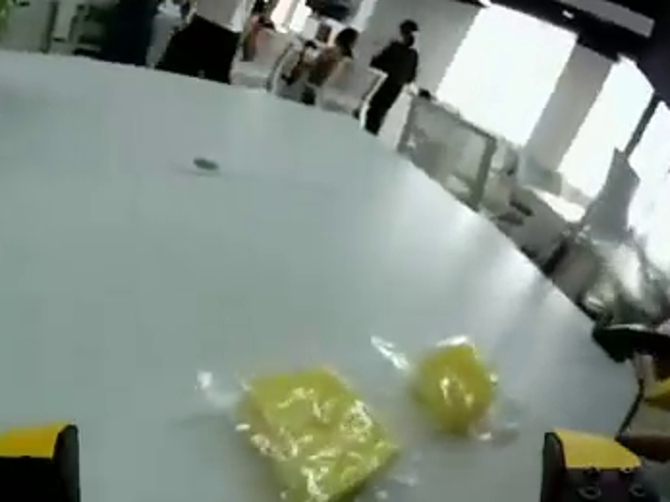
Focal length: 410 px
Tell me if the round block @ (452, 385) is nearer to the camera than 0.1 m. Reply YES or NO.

NO

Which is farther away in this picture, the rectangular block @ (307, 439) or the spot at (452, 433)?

The spot at (452, 433)

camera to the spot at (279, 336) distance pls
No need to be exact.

0.32 m

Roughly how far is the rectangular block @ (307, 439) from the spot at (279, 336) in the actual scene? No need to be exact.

0.11 m

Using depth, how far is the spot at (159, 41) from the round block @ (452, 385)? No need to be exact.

3.01 m

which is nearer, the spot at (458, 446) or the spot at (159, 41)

The spot at (458, 446)

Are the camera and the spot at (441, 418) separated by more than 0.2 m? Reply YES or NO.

YES

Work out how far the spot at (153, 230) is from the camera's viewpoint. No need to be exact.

0.34 m

